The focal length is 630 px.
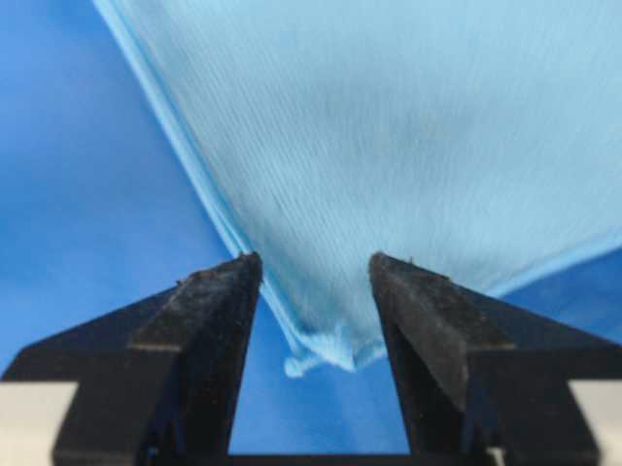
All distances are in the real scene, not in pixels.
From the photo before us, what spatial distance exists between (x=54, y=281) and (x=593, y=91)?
191 millimetres

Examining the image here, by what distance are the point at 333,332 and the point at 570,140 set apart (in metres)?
0.096

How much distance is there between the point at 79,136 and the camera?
0.220 m

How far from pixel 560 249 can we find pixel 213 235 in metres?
0.114

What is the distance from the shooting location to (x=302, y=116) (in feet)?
0.677

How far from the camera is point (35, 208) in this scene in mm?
225

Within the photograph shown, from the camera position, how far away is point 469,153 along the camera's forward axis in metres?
0.202

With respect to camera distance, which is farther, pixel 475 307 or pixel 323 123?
pixel 323 123

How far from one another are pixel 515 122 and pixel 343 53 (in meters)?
0.059

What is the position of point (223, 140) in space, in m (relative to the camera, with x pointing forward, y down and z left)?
(0.210, -0.034, 0.028)

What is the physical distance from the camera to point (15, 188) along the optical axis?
0.226 m

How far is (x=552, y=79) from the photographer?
7.79 inches

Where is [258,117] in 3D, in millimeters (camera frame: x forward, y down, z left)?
(208, -41, 16)

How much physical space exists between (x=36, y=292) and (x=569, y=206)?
0.602ft

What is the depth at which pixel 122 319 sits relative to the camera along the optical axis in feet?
0.328

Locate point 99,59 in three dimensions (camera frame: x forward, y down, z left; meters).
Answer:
(0.217, -0.063, 0.071)

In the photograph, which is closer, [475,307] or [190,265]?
[475,307]

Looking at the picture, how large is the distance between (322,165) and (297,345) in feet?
0.200

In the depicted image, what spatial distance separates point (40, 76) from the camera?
8.69 inches

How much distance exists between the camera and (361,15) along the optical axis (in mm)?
201
